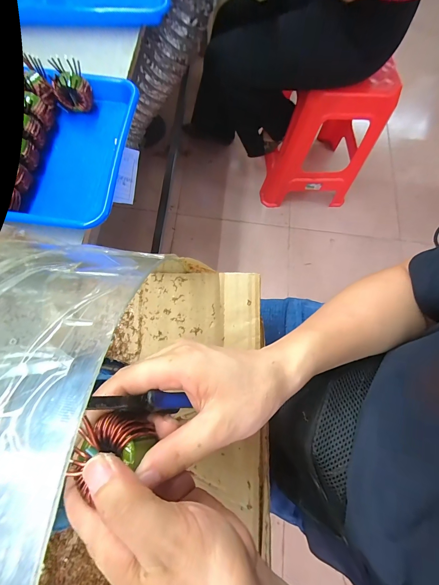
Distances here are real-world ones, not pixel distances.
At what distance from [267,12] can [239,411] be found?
1012 mm

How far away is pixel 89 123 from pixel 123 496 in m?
0.478

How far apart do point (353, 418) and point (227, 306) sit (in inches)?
6.77

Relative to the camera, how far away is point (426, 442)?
0.686ft

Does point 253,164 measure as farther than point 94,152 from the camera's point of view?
Yes

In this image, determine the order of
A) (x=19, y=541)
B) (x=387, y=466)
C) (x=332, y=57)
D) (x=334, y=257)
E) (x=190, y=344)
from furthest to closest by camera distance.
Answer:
(x=334, y=257)
(x=332, y=57)
(x=387, y=466)
(x=190, y=344)
(x=19, y=541)

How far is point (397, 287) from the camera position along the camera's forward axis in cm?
29.5

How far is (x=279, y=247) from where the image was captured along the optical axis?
3.748 ft

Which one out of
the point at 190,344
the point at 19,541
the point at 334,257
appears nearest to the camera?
the point at 19,541

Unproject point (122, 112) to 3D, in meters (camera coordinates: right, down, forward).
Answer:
(-0.144, -0.269, 0.398)

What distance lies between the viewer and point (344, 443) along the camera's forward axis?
0.264 meters

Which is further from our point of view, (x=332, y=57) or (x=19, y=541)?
(x=332, y=57)

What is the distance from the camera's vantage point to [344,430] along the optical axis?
0.268 meters

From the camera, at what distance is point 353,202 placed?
1.187m

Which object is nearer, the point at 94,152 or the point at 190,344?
the point at 190,344

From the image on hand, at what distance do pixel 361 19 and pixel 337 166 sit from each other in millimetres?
811

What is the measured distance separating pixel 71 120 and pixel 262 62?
0.743 meters

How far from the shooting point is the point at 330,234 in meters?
1.150

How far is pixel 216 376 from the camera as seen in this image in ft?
0.588

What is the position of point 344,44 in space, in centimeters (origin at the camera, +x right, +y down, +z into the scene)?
(33.9, -67.0, 72.2)

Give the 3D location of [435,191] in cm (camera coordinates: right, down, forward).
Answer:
(101.8, -47.6, 125.5)

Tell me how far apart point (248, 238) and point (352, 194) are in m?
0.515

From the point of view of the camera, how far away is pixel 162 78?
0.862m
